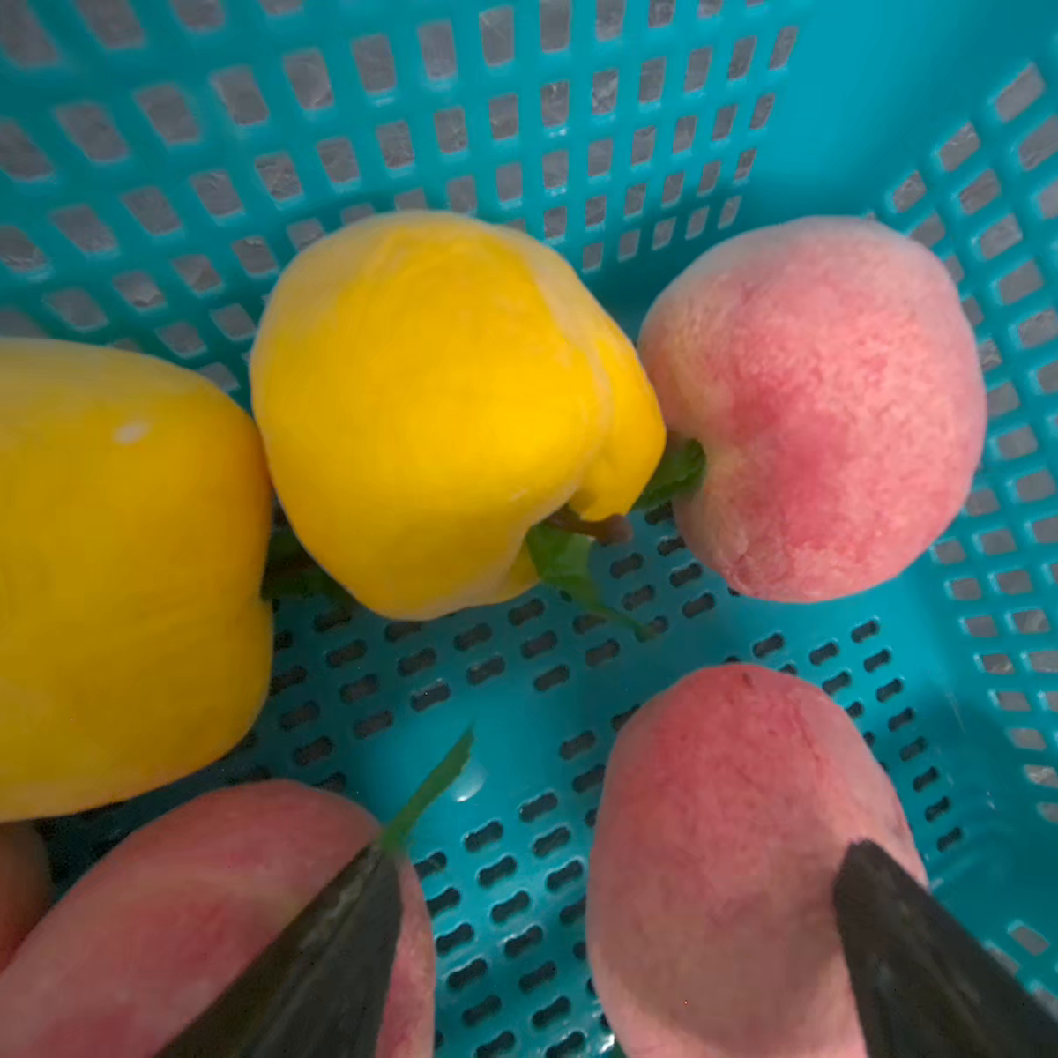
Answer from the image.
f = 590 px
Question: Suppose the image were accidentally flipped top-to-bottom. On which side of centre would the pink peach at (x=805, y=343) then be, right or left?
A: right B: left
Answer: A

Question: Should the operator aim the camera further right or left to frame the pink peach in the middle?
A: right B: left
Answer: A

